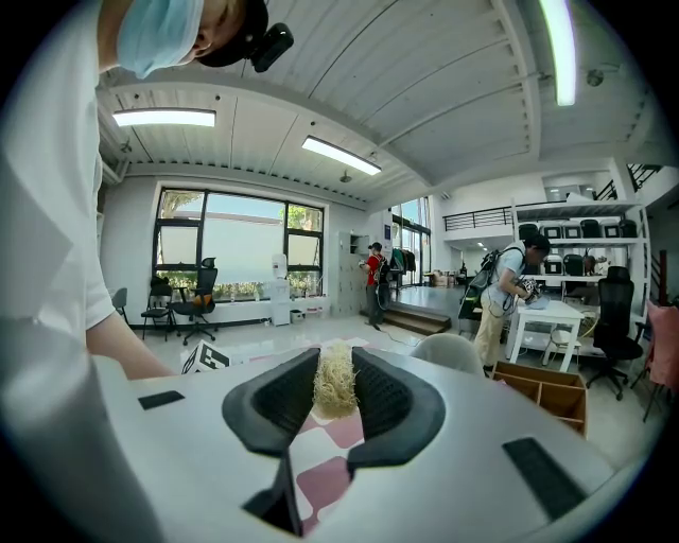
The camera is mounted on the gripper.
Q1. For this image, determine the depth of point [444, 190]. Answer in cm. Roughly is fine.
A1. ~267 centimeters

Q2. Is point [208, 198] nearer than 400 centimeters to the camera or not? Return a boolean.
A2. true

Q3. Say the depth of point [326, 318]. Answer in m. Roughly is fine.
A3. ~3.26 meters

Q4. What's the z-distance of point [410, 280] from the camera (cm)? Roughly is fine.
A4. ~548 centimeters

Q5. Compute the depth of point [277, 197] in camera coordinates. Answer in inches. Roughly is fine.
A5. ~128 inches

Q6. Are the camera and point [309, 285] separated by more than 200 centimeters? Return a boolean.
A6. true

